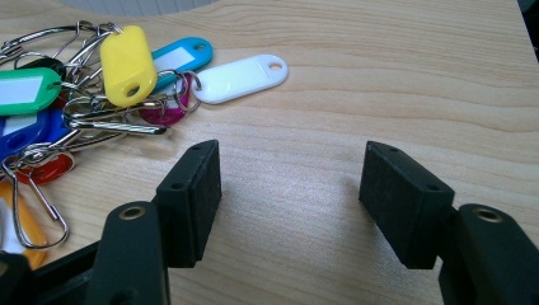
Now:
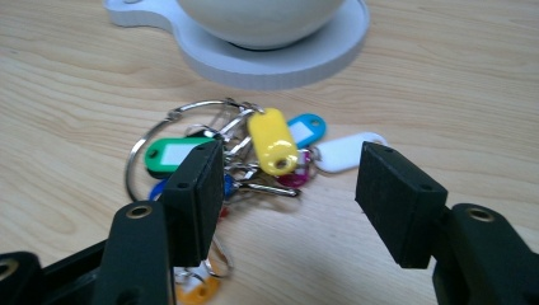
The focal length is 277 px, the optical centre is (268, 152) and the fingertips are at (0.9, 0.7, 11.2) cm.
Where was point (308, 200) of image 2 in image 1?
[182, 139]
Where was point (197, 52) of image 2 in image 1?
out of view
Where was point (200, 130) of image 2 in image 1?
[36, 59]
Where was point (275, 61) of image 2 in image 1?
out of view
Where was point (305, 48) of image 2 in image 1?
out of view
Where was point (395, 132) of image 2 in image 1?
[299, 54]
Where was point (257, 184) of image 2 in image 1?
[107, 122]
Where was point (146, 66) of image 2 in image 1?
out of view
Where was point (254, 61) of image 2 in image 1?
out of view
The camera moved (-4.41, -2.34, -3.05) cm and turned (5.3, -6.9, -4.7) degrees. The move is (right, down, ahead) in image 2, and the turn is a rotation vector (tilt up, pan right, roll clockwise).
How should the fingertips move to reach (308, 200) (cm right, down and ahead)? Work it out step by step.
Match in image 1: (182, 139)
Lens distortion: small
With the camera's turn undone = (182, 139) rotated by (-5.3, 6.9, 4.7) degrees = (218, 159)
Disparity in x = 218 - 308 = -90 px
Pixels from centre = 218 - 268 = -50 px
Depth = (focal length * move right - pixels from centre * move ahead) / disparity = (277 * (-4.41) - (-50) * (-3.05)) / (-90) = (-1221.57 - 152.5) / (-90) = -1374.07 / (-90) = 15.3 cm
Right of the camera = (x - centre x) * depth / focal length = (308 - 268) * 15.3 / 277 = 2.2 cm
Down from the camera = (y - centre y) * depth / focal length = (200 - 152) * 15.3 / 277 = 2.7 cm
Offset = (right, down, depth) - fingertips = (2.2, 2.7, 15.3) - (0.9, 0.7, 11.2) = (1.3, 2.0, 4.1) cm
Between the fingers? no
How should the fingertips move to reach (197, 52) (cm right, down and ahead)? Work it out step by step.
Match in image 1: out of view, so can't triangulate
Depth ≈ 21.5 cm
Right of the camera = (x - centre x) * depth / focal length = (197 - 268) * 21.5 / 277 = -5.5 cm
Down from the camera = (y - centre y) * depth / focal length = (52 - 152) * 21.5 / 277 = -7.8 cm
Offset = (right, down, depth) - fingertips = (-5.5, -7.8, 21.5) - (0.9, 0.7, 11.2) = (-6.4, -8.5, 10.3) cm
Between the fingers? no
